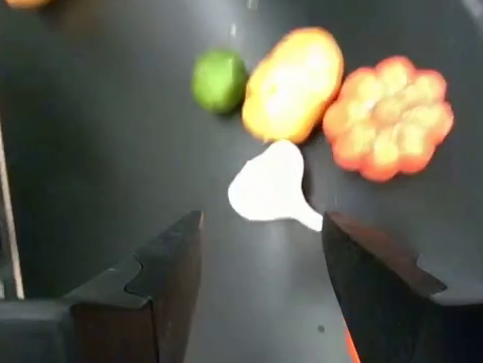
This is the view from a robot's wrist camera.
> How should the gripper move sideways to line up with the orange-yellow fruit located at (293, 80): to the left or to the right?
Right
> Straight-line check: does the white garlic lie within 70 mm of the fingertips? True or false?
False
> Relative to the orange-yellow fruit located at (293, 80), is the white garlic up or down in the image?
Down
